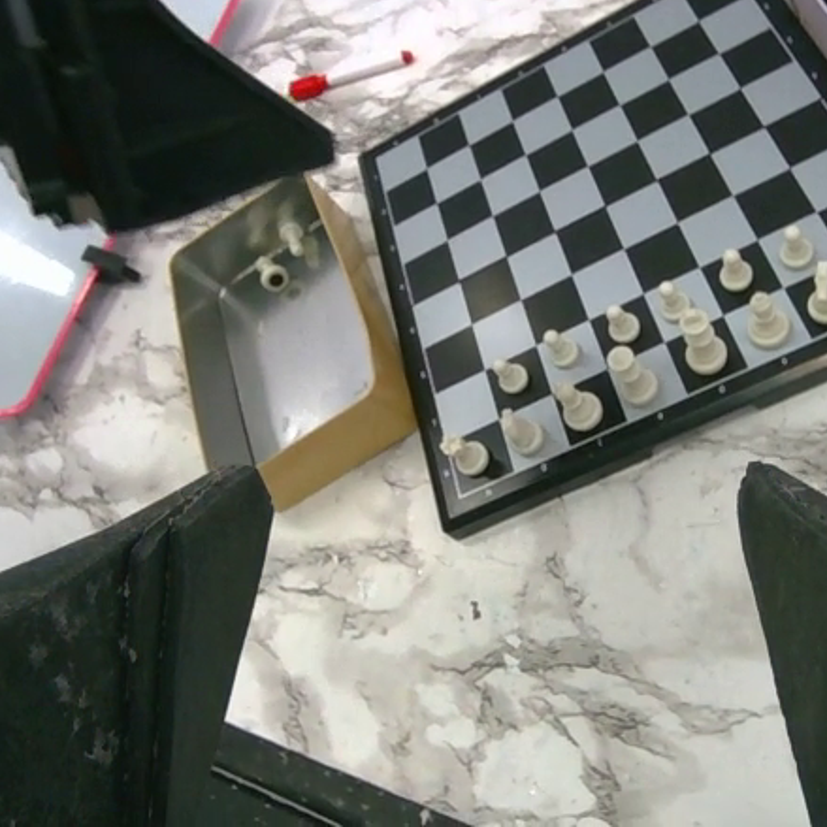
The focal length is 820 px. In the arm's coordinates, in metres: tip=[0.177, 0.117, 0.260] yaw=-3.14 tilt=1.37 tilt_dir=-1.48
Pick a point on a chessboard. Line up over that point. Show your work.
Chessboard: pixel (648, 275)
Spot straight below the gripper: (747, 666)
Gap right in the picture ≈ -0.023 m
Gap up in the picture ≈ 0.194 m
Picture right, in the arm's axes = (cos(yaw), sin(yaw)) = (cos(-3.14), sin(-3.14)) = (-1.000, -0.002)
Picture up, in the arm's axes = (-sin(yaw), cos(yaw)) = (0.002, -1.000)
Move = gap right × picture right + gap up × picture up = -0.023 × (-1.000, -0.002) + 0.194 × (0.002, -1.000) = (0.023, -0.194) m
Goal = tip + move = (0.177, 0.117) + (0.023, -0.194) = (0.200, -0.077) m
Distance to move = √(0.023² + (-0.194)²) = 0.195 m
Lined up to begin with (within 0.02 m)? 0.195 ≥ 0.02, so no
